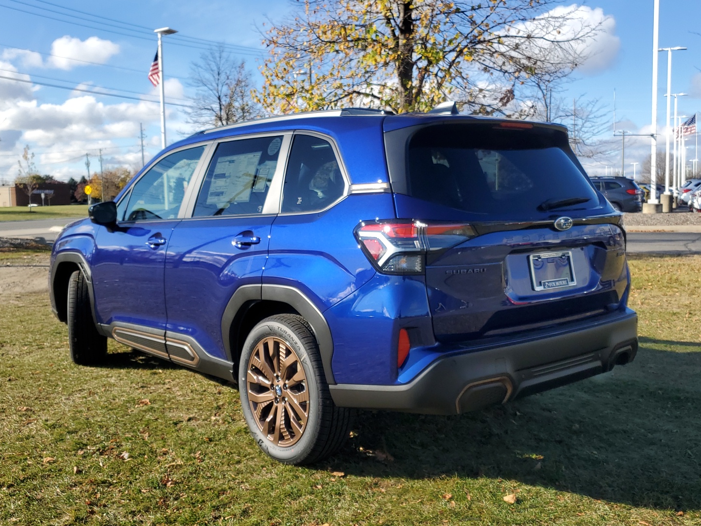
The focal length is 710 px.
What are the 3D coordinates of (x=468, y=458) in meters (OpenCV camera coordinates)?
(0.65, 1.08, 3.91)

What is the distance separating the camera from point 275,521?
314 centimetres

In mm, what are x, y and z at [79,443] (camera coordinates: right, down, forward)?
(-1570, 1047, 4068)

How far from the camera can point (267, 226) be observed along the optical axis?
3.82 meters

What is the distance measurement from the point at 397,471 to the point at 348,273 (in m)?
1.17

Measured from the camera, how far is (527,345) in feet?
11.1

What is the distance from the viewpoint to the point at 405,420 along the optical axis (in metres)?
4.47

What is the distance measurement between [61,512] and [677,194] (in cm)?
4938

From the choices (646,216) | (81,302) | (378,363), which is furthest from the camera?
(646,216)

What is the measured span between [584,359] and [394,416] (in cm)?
135

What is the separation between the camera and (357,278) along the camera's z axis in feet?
10.7

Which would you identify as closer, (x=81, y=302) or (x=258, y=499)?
(x=258, y=499)

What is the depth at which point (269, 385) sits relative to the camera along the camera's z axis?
151 inches

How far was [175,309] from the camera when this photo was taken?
451 centimetres

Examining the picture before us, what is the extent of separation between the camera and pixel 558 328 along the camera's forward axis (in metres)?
3.61

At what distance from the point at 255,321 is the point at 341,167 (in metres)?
1.07

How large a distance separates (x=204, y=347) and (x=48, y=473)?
1102 mm

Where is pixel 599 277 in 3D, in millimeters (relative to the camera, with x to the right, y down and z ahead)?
(1369, 79, 3896)

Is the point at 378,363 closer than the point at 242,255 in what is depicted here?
Yes

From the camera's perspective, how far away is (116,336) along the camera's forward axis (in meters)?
5.26

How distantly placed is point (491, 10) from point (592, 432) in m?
9.13

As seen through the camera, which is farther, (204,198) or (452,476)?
(204,198)

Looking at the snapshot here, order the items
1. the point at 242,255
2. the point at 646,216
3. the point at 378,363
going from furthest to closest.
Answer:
the point at 646,216
the point at 242,255
the point at 378,363
